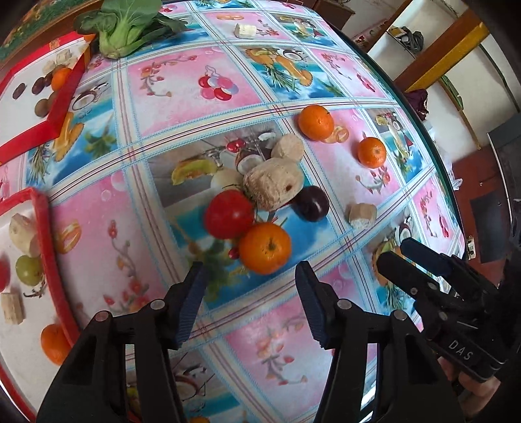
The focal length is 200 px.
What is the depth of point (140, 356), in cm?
4.5
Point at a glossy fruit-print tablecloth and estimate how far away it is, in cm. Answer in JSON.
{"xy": [202, 85], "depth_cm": 17.5}
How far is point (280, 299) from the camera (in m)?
0.144
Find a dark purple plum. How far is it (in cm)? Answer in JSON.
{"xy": [312, 202], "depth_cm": 14.7}
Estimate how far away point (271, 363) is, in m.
0.129
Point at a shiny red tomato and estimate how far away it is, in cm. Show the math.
Pixel: (228, 214)
Opposite edges: (208, 233), (247, 198)
Apparent span = sqrt((247 - 208)**2 + (233 - 198)**2) = 52 px
Physical span ~ 3.4 cm
Depth = focal length * physical span / apparent span = 200 * 3.4 / 52 = 13.1 cm
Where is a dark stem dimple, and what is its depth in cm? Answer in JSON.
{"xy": [273, 247], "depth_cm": 12.3}
